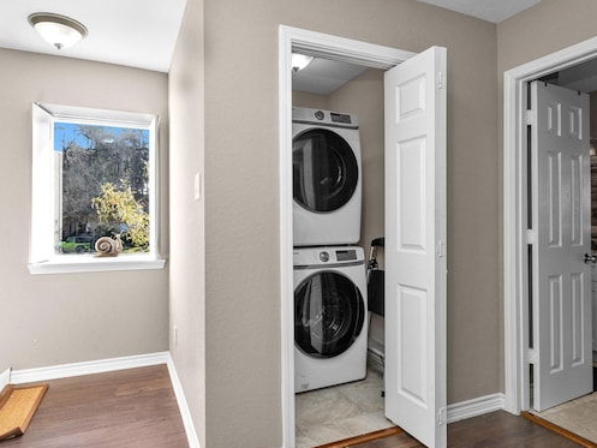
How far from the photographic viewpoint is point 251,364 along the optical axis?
5.95ft

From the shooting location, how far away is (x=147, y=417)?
2358mm

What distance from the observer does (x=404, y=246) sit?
2163mm

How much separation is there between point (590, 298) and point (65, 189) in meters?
4.16

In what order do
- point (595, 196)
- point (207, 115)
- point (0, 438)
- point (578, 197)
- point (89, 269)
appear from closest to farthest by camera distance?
point (207, 115)
point (0, 438)
point (578, 197)
point (89, 269)
point (595, 196)

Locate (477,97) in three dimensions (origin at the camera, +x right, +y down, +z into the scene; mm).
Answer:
(1134, -799, 2443)

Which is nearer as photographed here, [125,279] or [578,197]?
[578,197]

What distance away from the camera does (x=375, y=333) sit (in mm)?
3301

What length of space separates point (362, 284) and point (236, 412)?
1.42 metres

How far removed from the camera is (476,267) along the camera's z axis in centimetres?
244

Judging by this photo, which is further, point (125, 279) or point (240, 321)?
point (125, 279)

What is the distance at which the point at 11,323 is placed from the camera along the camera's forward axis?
2862mm

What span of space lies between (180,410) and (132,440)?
1.20ft

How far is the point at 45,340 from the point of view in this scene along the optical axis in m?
2.95

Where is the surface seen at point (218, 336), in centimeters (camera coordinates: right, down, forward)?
(-38, 53, 175)

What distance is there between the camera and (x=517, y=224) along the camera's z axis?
2418 mm

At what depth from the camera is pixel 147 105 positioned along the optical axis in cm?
328

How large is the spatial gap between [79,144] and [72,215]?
619 millimetres

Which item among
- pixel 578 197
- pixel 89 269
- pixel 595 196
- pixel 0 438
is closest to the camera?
pixel 0 438

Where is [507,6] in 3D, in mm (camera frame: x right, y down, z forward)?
(1258, -1308, 2334)

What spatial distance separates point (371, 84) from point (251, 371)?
2.54 m

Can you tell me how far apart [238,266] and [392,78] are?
1.39 meters

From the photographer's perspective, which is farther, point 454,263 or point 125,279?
point 125,279
